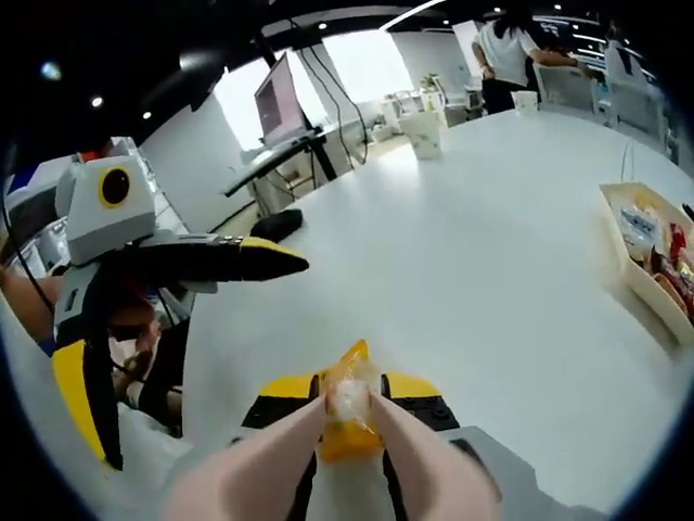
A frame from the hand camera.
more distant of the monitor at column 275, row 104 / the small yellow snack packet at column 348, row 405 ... monitor
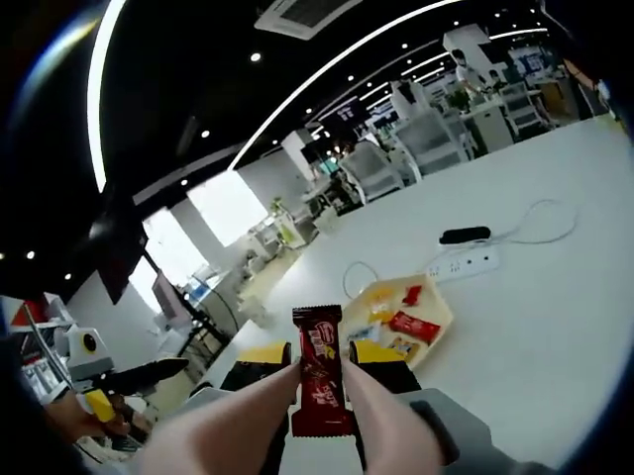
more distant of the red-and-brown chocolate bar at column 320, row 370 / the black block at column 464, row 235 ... black block
